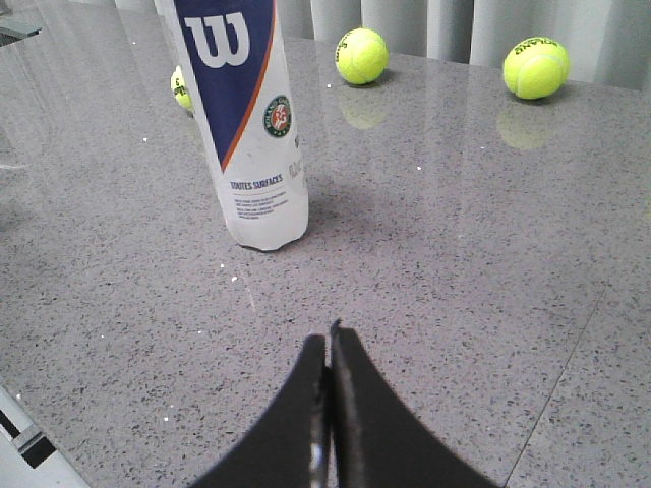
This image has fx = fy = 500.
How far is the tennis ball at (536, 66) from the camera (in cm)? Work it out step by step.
Actual size ≈ 6.0 cm
Edges: (536, 37), (536, 98)
Size in pixels = 98 - 37 = 61 px
Depth = focal length × actual size / size in pixels = 500 × 6.0 / 61 = 49.2 cm
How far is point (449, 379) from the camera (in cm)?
28.6
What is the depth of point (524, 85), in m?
0.51
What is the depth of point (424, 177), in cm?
45.1
